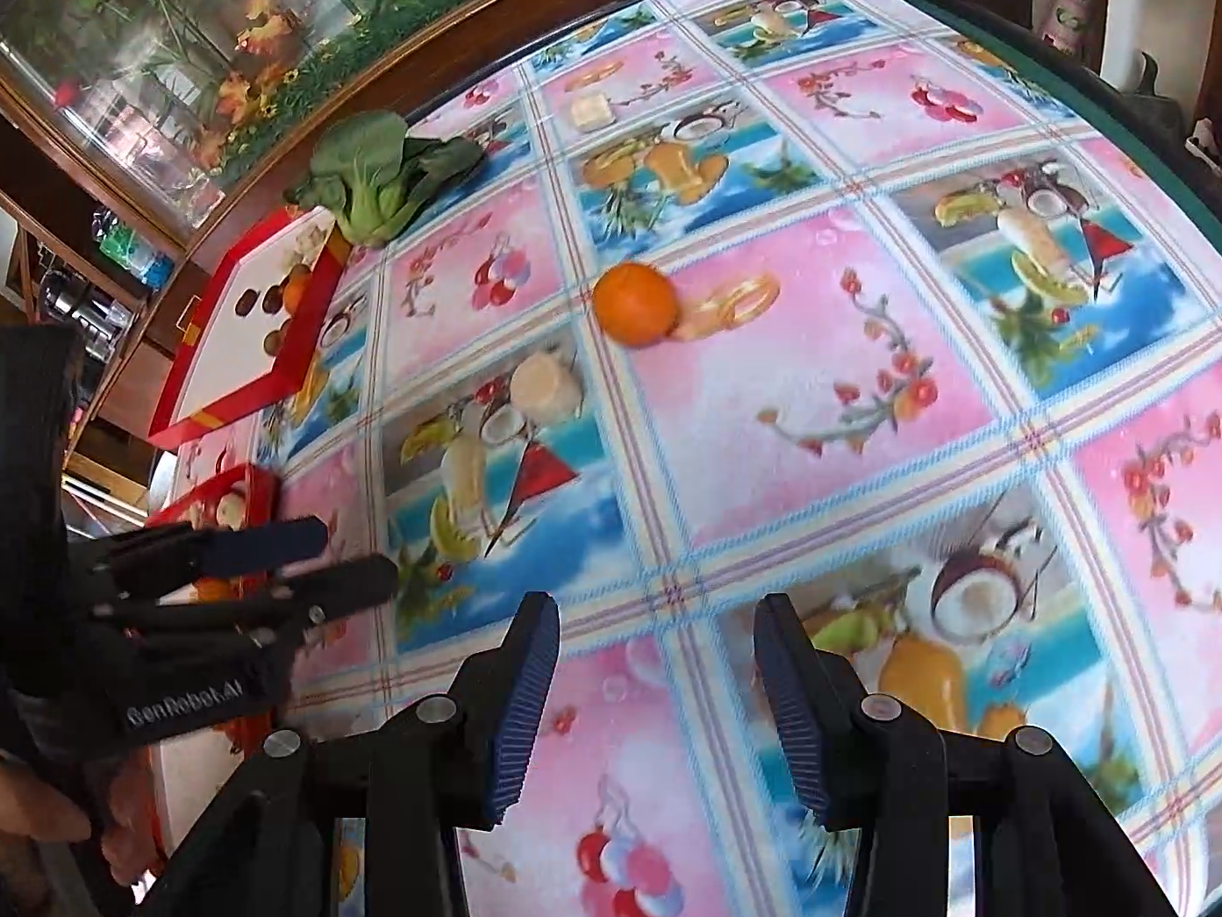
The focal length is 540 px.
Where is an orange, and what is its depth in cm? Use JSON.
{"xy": [634, 300], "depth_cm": 21.1}
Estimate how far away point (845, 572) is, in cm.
17.1
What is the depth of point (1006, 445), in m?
0.166
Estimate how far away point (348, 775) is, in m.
0.063
